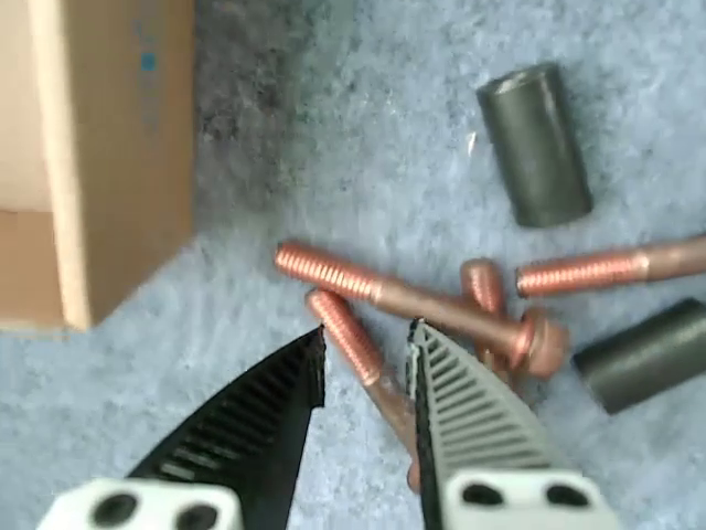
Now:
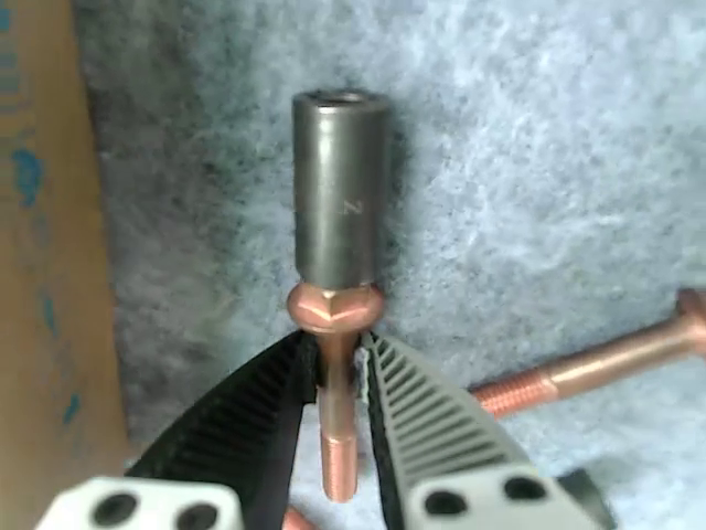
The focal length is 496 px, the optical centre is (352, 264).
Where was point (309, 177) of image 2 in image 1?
moved
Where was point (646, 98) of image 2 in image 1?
out of view
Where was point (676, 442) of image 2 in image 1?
out of view
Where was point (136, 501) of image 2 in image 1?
on the gripper
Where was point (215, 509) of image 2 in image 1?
on the gripper
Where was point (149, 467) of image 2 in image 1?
on the gripper
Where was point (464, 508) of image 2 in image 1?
on the gripper
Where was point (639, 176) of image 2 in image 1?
out of view
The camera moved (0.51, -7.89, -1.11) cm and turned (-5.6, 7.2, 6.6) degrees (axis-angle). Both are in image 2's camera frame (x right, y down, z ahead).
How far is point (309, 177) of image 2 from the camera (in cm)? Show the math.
Same point in image 1: it moved, so can't triangulate
Depth ≈ 9.3 cm
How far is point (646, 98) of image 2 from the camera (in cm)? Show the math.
Same point in image 1: out of view, so can't triangulate
Depth ≈ 9.7 cm
